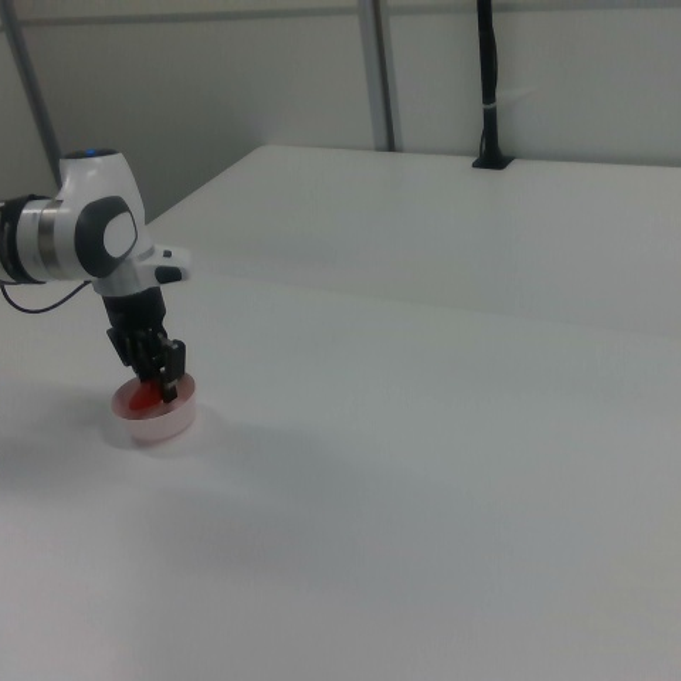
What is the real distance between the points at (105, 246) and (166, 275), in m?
0.130
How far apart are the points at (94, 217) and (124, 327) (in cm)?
19.6
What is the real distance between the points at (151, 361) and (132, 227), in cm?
20.7
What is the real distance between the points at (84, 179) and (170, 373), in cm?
28.7
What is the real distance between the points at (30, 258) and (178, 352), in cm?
23.9
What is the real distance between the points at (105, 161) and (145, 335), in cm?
24.3
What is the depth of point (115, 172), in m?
1.040
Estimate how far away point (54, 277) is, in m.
1.004
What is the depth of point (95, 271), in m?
0.996
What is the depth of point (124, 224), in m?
1.021
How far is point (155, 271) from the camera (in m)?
1.102
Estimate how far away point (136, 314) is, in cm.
112.5
